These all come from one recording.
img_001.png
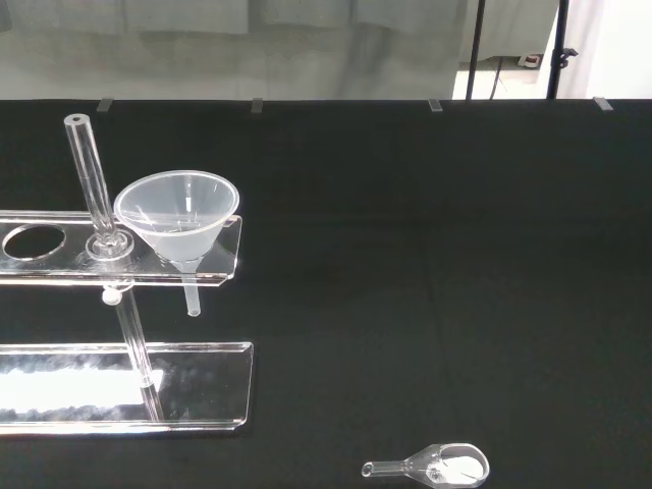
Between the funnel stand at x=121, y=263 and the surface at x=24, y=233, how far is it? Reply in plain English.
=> In the real scene, the surface at x=24, y=233 and the funnel stand at x=121, y=263 are separated by 9.4 cm, point to point.
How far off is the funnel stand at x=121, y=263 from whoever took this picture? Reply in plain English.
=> The depth of the funnel stand at x=121, y=263 is 46.6 cm.
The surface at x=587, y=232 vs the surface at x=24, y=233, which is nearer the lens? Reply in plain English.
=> Comparing the surface at x=587, y=232 and the surface at x=24, y=233, the smaller distance from the camera belongs to the surface at x=24, y=233.
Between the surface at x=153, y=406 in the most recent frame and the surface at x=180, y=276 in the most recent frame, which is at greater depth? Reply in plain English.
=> Seen from the camera, of the surface at x=153, y=406 in the most recent frame and the surface at x=180, y=276 in the most recent frame the further one is the surface at x=153, y=406 in the most recent frame.
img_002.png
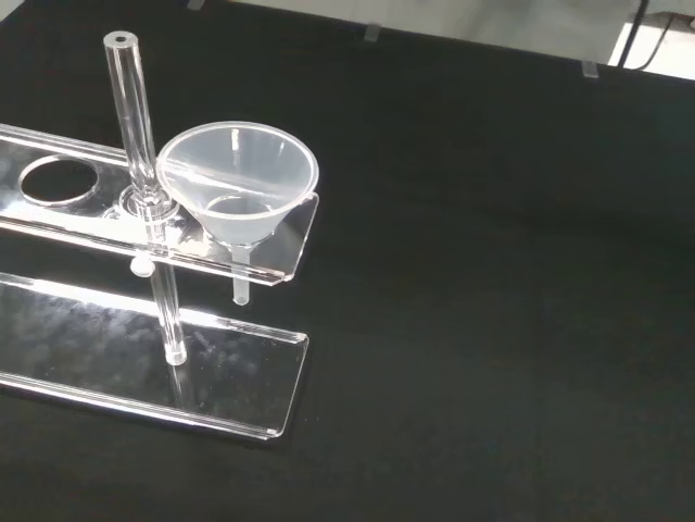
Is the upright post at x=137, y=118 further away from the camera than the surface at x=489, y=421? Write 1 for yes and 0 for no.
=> 0
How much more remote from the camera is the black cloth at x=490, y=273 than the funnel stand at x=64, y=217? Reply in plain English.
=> The range offset of the black cloth at x=490, y=273 beyond the funnel stand at x=64, y=217 is 23.9 cm.
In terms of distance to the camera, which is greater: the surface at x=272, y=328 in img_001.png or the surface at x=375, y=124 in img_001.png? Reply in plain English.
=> Of the surface at x=272, y=328 in img_001.png and the surface at x=375, y=124 in img_001.png, the camera is farther from the surface at x=375, y=124 in img_001.png.
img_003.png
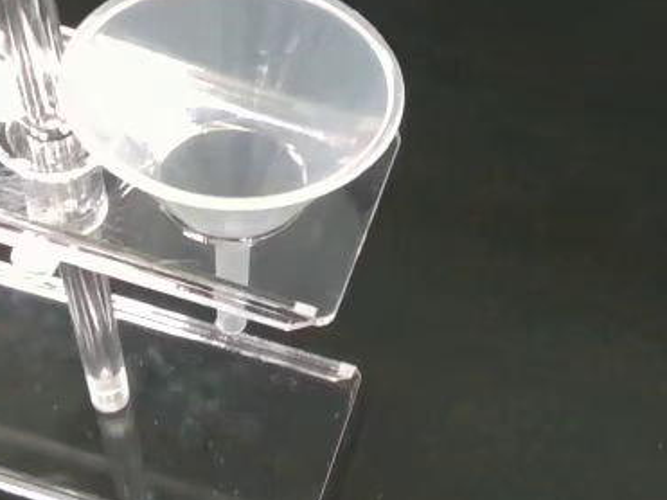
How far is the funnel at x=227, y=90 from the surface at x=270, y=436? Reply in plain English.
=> The Euclidean distance from the funnel at x=227, y=90 to the surface at x=270, y=436 measures 18.5 cm.
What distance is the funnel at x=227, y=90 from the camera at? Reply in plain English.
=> In camera coordinates, the funnel at x=227, y=90 has a depth of 32.6 cm.
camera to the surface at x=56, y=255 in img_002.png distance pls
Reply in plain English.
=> The estimated depth of the surface at x=56, y=255 in img_002.png from the camera is 59.2 cm.
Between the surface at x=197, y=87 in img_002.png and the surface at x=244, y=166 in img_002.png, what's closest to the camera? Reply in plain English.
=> Between the surface at x=197, y=87 in img_002.png and the surface at x=244, y=166 in img_002.png, the lens is nearest to the surface at x=244, y=166 in img_002.png.
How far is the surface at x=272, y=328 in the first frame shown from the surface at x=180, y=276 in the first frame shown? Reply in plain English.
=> The estimated distance from the surface at x=180, y=276 in the first frame shown to the surface at x=272, y=328 in the first frame shown is 20.8 cm.
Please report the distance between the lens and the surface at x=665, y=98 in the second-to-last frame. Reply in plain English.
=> The distance between the lens and the surface at x=665, y=98 in the second-to-last frame is 85.3 cm.
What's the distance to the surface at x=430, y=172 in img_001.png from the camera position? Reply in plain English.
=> The estimated depth of the surface at x=430, y=172 in img_001.png from the camera is 87.9 cm.
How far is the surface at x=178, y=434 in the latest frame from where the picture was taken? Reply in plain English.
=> The estimated depth of the surface at x=178, y=434 in the latest frame from the camera is 45.9 cm.
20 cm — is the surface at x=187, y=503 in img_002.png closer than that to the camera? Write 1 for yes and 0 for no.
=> 0
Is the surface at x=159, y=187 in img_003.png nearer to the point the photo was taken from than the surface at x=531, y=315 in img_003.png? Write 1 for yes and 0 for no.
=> 1
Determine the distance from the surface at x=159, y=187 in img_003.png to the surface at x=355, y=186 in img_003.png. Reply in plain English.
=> The Euclidean distance from the surface at x=159, y=187 in img_003.png to the surface at x=355, y=186 in img_003.png measures 7.1 cm.
